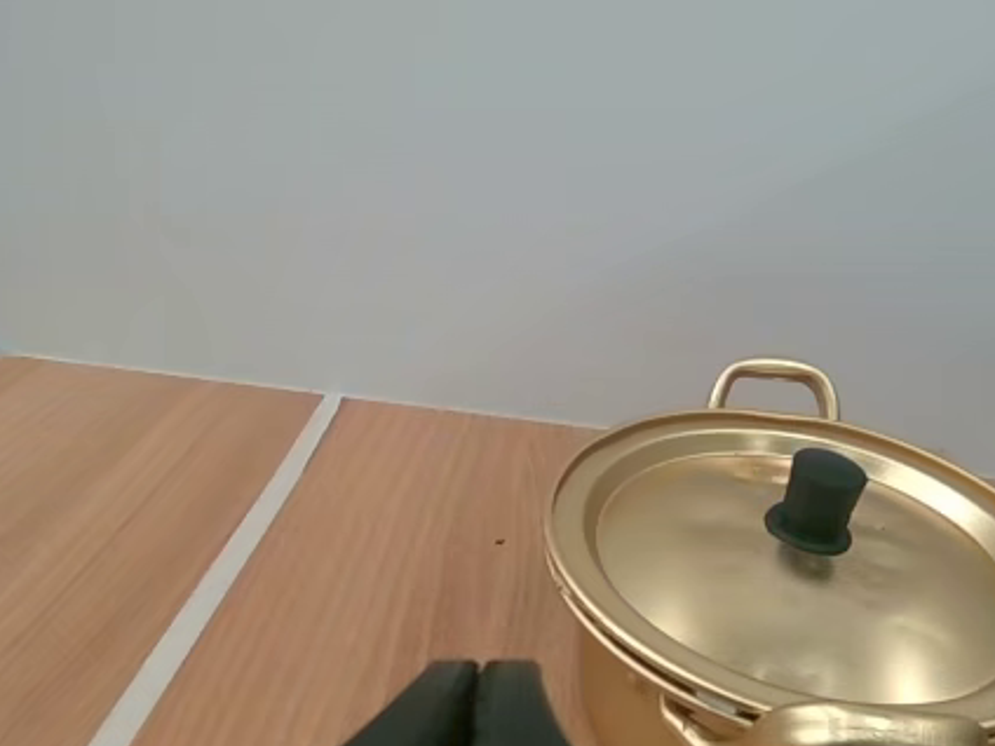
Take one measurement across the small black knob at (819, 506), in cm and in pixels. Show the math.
Actual size ≈ 3.1 cm
Edge pixels: (800, 547), (844, 456)
Size in pixels = √((844 − 800)² + (547 − 456)²) = 101 px
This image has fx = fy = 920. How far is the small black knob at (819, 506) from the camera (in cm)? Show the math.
Depth = focal length × actual size ÷ size in pixels = 920 × 3.1 ÷ 101 = 28.2 cm
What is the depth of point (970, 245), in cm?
43.4
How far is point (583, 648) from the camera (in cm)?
27.9
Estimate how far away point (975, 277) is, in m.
0.442
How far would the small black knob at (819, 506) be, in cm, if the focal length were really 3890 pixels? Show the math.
Depth = focal length × actual size ÷ size in pixels = 3890 × 3.1 ÷ 101 = 119.4 cm
